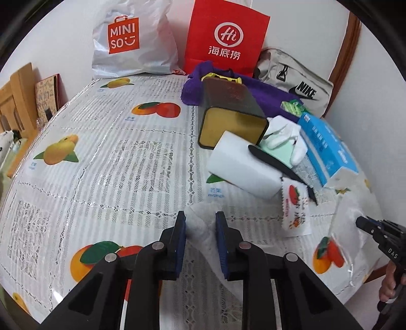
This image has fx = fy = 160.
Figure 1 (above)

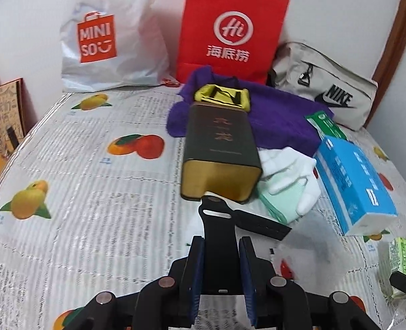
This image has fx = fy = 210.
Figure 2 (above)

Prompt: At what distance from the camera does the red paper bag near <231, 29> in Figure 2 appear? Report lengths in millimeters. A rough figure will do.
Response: Maybe 390 millimeters.

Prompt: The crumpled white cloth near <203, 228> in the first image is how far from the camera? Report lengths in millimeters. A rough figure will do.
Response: Looks like 121 millimeters.

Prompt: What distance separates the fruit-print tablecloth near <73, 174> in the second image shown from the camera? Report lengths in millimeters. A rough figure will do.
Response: Approximately 232 millimeters.

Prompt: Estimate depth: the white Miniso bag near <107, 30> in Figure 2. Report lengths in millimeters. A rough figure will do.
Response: About 292 millimeters from the camera.

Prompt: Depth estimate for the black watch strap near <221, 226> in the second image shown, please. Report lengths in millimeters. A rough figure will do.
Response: Around 128 millimeters.

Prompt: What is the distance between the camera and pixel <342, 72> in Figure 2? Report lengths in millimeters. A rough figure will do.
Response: Roughly 433 millimeters from the viewpoint.

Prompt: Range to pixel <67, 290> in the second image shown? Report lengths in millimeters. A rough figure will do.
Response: It's 133 millimeters away.

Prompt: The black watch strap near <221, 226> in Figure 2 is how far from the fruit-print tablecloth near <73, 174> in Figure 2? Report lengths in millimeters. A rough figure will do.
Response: Roughly 211 millimeters in a straight line.

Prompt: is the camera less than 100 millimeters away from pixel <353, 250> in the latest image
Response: Nope.

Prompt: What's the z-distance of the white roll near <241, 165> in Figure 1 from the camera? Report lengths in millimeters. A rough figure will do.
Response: The camera is 150 millimeters from the white roll near <241, 165> in Figure 1.

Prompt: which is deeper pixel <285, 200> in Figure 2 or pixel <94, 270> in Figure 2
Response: Pixel <285, 200> in Figure 2 is the more distant one.

